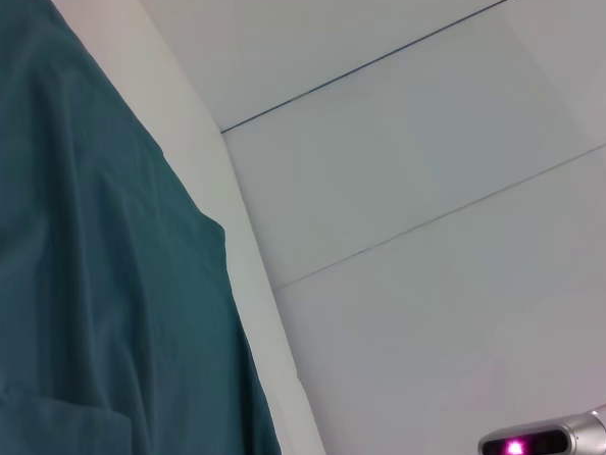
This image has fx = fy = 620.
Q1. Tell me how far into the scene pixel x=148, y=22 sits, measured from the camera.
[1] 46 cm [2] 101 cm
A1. 2

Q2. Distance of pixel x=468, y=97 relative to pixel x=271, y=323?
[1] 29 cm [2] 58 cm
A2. 2

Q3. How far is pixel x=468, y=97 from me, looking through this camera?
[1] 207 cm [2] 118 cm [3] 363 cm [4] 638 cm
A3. 2

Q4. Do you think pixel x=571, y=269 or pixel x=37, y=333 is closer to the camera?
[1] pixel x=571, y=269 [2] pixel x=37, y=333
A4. 2

